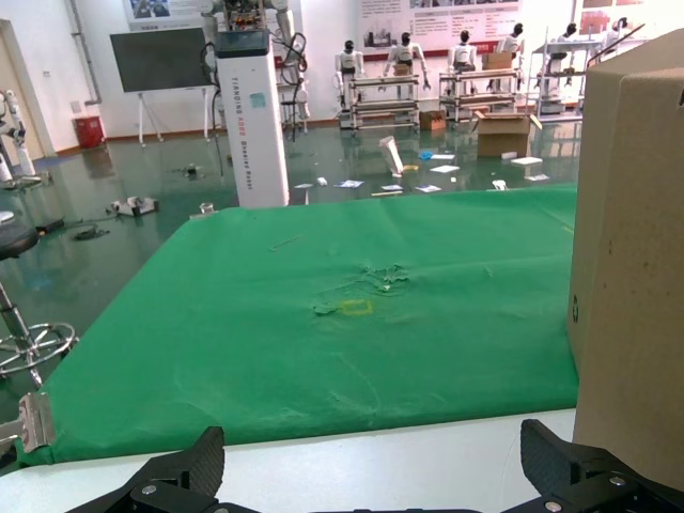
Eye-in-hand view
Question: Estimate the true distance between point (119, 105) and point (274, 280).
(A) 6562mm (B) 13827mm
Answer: A

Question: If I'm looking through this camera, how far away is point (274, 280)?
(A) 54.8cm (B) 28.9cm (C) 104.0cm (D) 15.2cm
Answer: A

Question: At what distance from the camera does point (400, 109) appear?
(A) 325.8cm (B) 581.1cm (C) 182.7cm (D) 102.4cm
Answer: B

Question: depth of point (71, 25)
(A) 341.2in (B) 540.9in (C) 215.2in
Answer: C

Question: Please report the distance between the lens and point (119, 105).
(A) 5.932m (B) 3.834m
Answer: A

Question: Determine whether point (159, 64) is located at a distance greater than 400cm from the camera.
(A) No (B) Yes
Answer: B

